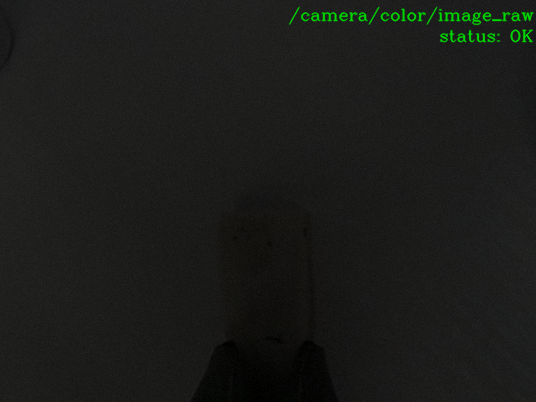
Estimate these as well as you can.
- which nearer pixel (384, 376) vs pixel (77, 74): Pixel (384, 376).
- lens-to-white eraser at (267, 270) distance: 5.6 in.
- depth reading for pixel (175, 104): 6.4 in.
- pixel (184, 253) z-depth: 6.3 in.
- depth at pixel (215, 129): 6.3 in.
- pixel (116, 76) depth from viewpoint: 6.6 in.
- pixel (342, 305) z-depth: 5.9 in.
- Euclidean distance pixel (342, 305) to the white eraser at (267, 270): 0.8 in.
